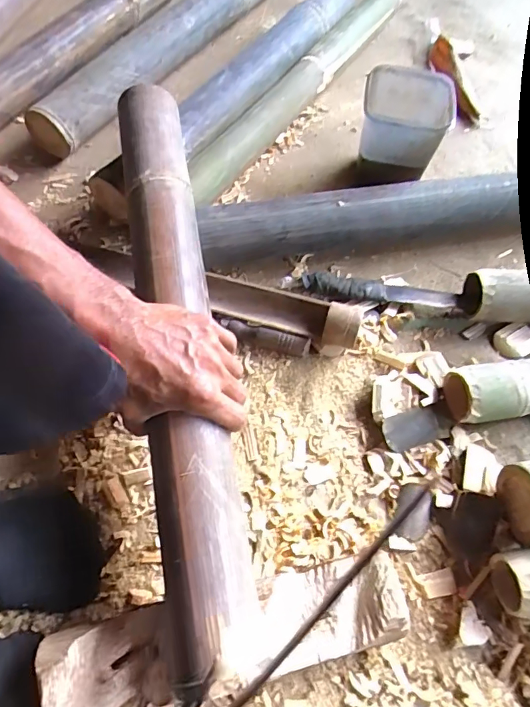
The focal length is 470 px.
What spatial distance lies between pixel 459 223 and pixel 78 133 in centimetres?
53.8

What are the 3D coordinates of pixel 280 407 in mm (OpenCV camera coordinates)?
(18, 61, 524)

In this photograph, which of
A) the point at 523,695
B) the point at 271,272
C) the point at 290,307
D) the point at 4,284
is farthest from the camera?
the point at 271,272

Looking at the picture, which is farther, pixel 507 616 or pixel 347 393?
pixel 347 393

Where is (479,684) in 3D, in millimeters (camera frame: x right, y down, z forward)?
(188, 290, 409)

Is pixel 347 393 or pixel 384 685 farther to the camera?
pixel 347 393

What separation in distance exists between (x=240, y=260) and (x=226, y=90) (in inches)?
9.77

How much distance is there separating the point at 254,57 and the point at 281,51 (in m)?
0.049

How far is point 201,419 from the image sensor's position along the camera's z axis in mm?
391

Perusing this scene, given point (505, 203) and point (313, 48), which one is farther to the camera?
point (313, 48)

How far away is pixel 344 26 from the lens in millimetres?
706

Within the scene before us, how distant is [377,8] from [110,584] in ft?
2.858

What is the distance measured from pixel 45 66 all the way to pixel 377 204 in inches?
21.24

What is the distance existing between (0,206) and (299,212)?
0.335 m

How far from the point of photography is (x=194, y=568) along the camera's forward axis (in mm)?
348

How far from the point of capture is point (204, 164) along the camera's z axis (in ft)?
1.994

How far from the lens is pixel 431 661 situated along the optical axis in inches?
16.48

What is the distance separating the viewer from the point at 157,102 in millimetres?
525

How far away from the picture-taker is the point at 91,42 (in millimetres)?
729

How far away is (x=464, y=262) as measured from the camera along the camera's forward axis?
23.99 inches

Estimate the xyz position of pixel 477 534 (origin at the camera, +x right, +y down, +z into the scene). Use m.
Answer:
(0.206, 0.175, 0.452)

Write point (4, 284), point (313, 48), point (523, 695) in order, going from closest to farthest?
point (4, 284)
point (523, 695)
point (313, 48)

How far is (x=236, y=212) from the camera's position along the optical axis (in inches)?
21.99
